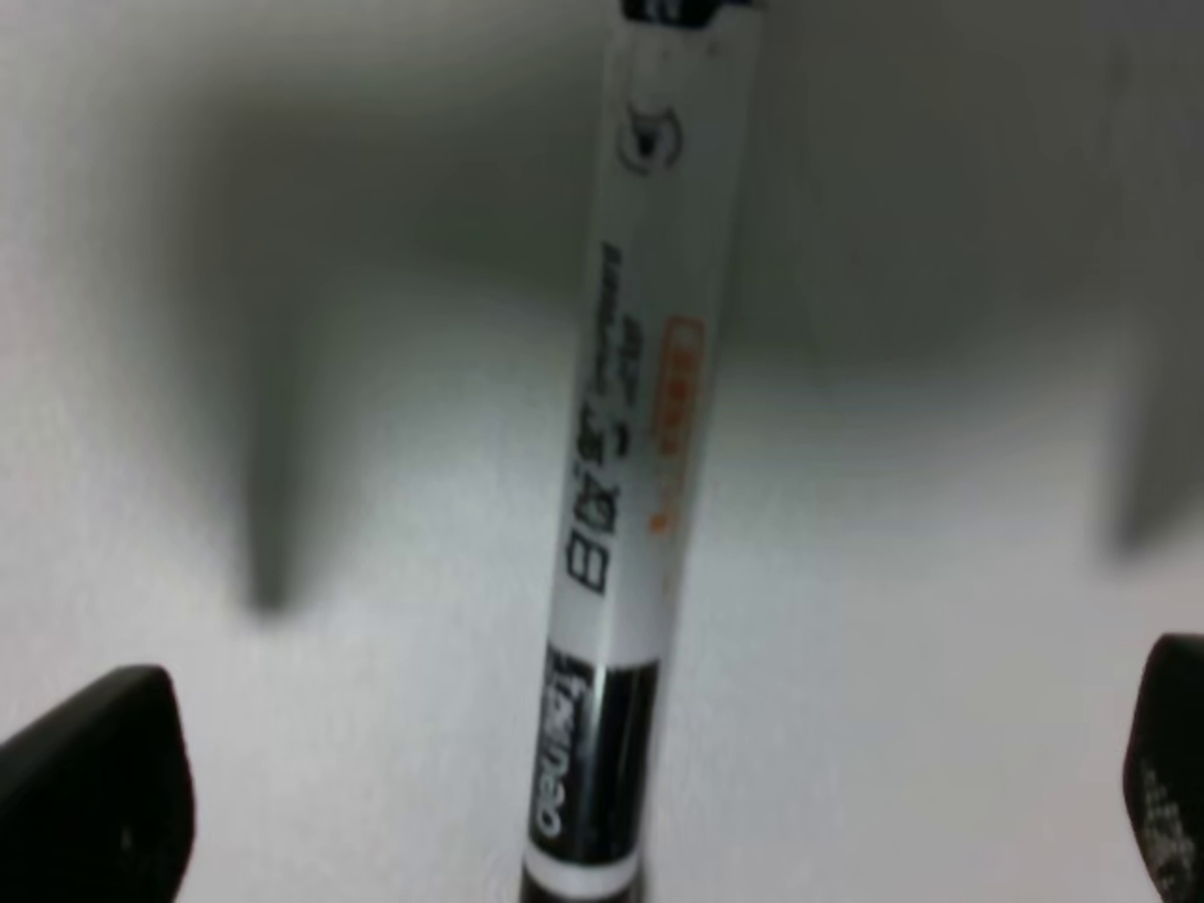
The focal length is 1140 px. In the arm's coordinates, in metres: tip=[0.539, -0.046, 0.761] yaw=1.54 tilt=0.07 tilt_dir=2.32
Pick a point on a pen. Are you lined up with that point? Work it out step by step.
Pen: pixel (680, 57)
Where the gripper would land: (637, 695)
Offset right in the image ≈ 0.005 m
Offset up in the image ≈ 0.068 m
Image right, in the arm's axes = (cos(yaw), sin(yaw)) = (cos(1.54), sin(1.54)) = (0.031, 1.000)
Image up, in the arm's axes = (-sin(yaw), cos(yaw)) = (-1.000, 0.031)
Move = offset right × image right + offset up × image up = 0.005 × (0.031, 1.000) + 0.068 × (-1.000, 0.031) = (-0.068, 0.007) m
Goal = tip + move = (0.539, -0.046) + (-0.068, 0.007) = (0.471, -0.039) m
Distance to move = √((-0.068)² + 0.007²) = 0.068 m
Lined up (within 0.02 m)? 0.068 ≥ 0.02, so no
